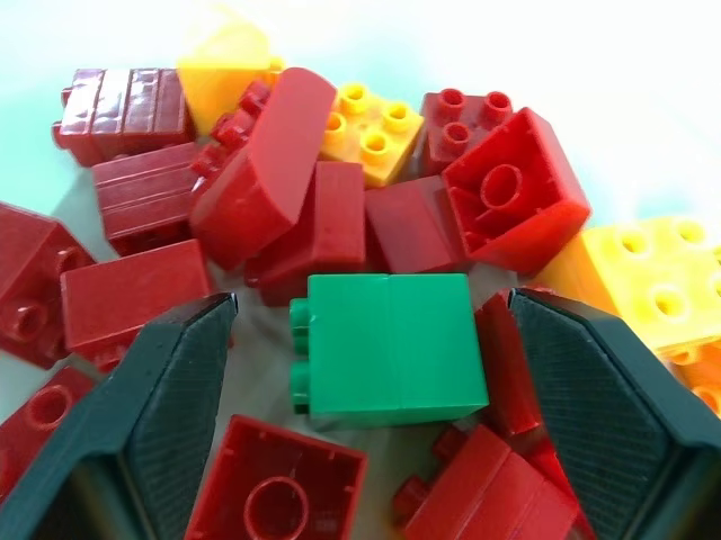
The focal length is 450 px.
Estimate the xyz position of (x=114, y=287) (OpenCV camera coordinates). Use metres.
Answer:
(-0.054, 0.004, 0.099)

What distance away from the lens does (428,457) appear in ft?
0.361

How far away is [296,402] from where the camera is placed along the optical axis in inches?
3.67

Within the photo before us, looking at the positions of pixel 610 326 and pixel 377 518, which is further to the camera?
pixel 377 518

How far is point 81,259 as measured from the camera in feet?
0.353

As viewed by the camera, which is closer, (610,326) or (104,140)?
(610,326)

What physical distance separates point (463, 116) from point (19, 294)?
0.426ft

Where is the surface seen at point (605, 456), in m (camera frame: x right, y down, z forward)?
(0.039, 0.029, 0.068)

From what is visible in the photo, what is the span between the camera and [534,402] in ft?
0.325

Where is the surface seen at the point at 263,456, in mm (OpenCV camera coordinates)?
(-20, 40, 96)

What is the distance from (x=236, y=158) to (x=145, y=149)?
50mm

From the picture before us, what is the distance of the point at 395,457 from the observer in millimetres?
110

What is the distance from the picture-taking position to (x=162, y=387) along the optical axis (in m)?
0.063

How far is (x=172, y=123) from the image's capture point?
0.430 ft

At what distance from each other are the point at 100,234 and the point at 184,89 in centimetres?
4.9

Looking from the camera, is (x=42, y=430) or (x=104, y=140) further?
(x=104, y=140)

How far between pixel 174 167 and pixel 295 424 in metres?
0.077

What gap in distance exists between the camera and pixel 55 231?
100 millimetres

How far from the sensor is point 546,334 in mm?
86

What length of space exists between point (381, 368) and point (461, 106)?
9.0cm

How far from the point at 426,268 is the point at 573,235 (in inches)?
1.48
